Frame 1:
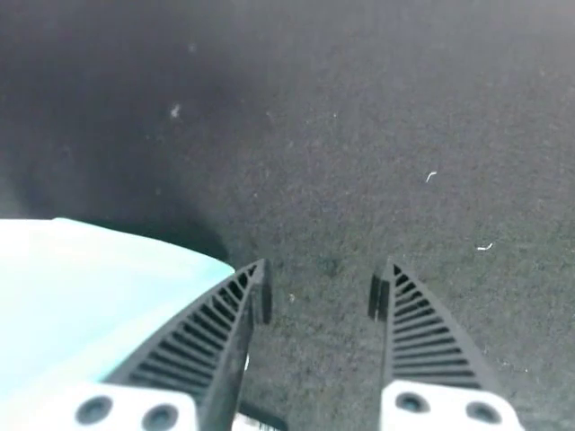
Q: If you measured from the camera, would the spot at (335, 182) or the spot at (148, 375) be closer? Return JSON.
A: {"value": "spot at (148, 375)"}
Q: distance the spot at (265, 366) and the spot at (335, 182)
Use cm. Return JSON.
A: {"value_cm": 12.3}
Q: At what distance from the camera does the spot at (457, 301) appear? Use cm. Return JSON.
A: {"value_cm": 24.9}
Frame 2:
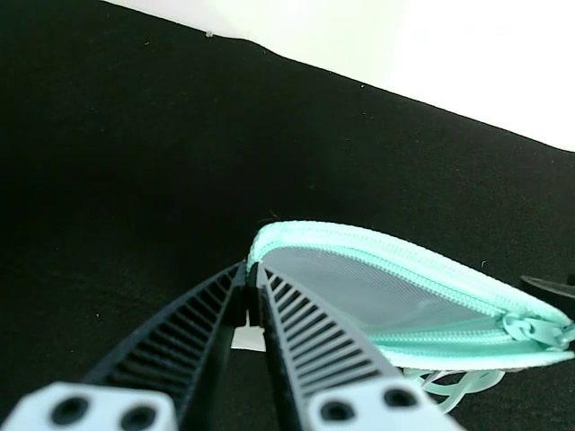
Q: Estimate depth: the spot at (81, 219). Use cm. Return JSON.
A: {"value_cm": 28.1}
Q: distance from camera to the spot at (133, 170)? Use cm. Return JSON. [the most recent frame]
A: {"value_cm": 29.5}
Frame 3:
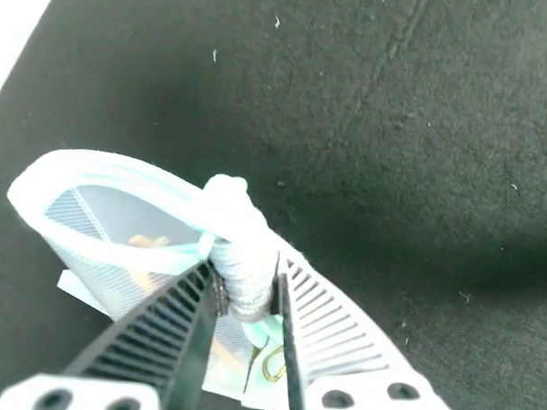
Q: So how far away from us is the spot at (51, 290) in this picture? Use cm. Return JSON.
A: {"value_cm": 36.3}
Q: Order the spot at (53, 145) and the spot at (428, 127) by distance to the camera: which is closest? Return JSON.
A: {"value": "spot at (428, 127)"}
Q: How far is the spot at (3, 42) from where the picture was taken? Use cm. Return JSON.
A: {"value_cm": 36.9}
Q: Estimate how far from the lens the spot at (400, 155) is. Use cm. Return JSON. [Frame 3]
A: {"value_cm": 29.6}
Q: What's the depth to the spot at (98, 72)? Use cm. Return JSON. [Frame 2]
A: {"value_cm": 30.9}
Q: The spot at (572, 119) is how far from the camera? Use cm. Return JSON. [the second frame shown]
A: {"value_cm": 38.0}
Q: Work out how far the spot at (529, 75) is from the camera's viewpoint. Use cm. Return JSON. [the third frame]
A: {"value_cm": 27.5}
